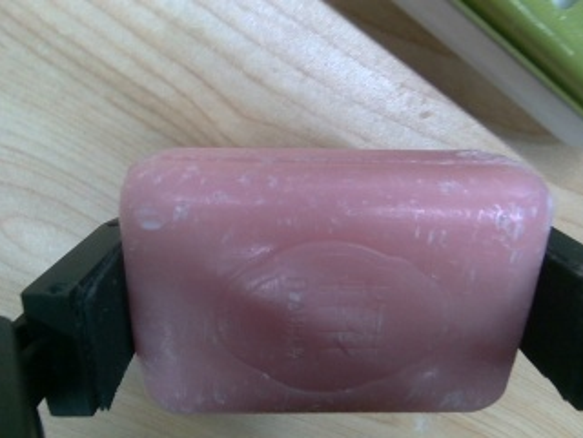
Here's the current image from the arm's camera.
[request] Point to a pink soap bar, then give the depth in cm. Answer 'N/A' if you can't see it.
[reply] (334, 278), 6.9 centimetres
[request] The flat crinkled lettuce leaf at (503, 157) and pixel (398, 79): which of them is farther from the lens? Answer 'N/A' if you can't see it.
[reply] N/A
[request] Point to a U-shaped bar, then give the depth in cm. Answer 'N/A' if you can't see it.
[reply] N/A
